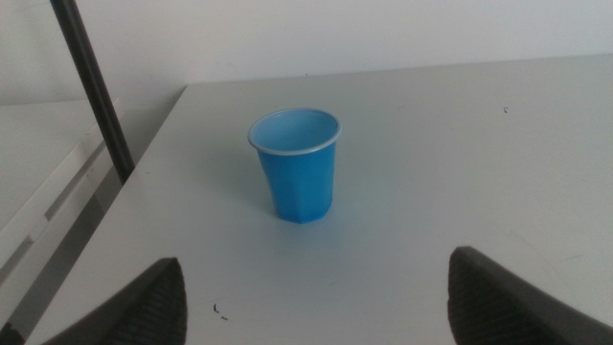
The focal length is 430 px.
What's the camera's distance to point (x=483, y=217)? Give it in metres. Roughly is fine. 0.34 m
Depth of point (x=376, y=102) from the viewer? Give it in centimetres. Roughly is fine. 54 cm
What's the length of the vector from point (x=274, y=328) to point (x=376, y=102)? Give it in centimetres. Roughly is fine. 34 cm
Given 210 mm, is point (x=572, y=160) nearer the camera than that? no
